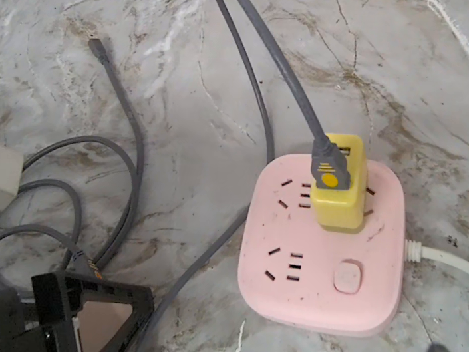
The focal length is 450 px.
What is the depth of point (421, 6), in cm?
38.0
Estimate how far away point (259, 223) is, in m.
0.282
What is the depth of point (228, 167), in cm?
34.1
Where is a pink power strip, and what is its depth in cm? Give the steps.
Pixel: (320, 279)
Edge pixels: (243, 237), (404, 252)
Span in the image = √((404 - 243)² + (252 - 237)²) = 162 px
True span ≈ 9.7 cm
Depth = focal length × true span / span in the image = 450 × 9.7 / 162 = 26.9 cm
